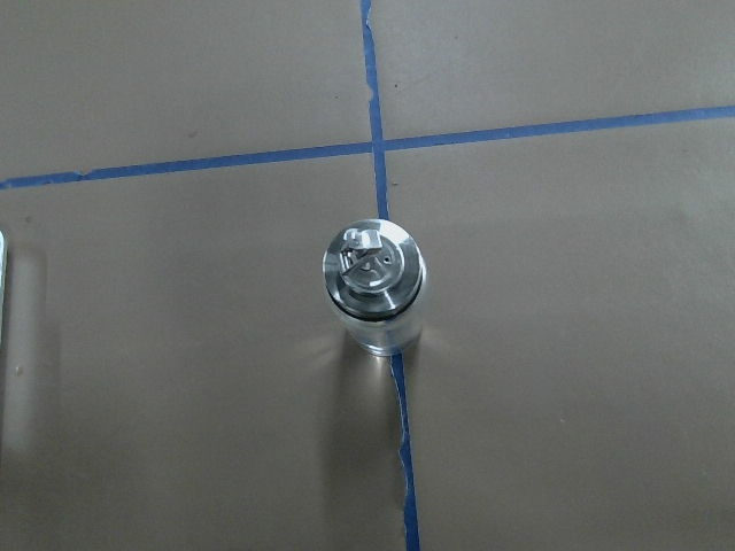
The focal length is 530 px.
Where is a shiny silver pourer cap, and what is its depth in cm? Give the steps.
Position in the image: (373, 263)
Edges: (337, 305), (408, 234)
Apparent size = sqrt((408 - 337)**2 + (305 - 234)**2) = 100 px
Actual size ~ 5.2 cm
Depth = focal length * actual size / apparent size = 530 * 5.2 / 100 = 27.6 cm
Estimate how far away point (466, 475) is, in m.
0.40
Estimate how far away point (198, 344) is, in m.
0.43
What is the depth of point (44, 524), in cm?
40.8
